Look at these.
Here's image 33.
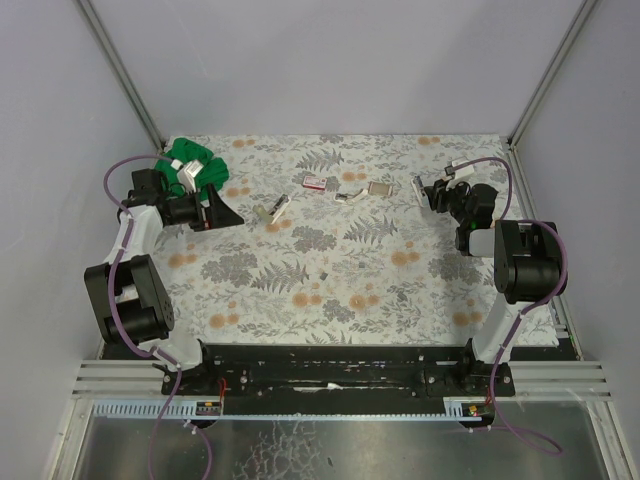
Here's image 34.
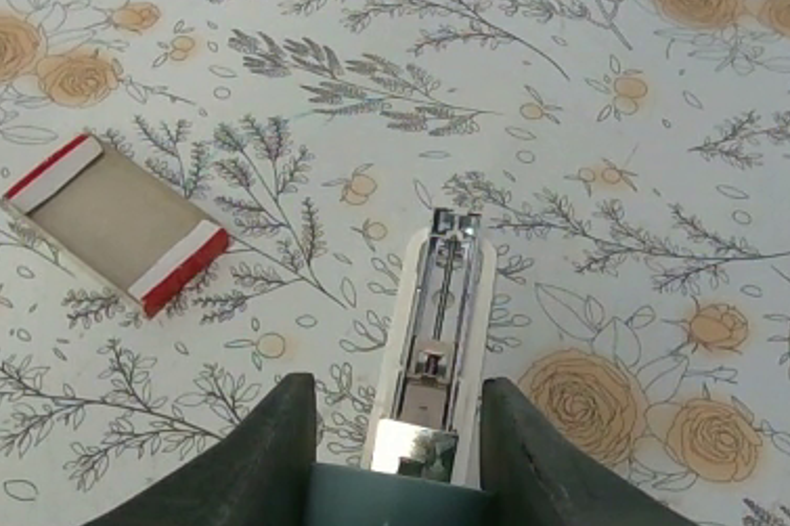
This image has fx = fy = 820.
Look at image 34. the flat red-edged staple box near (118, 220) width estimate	1.5 in.
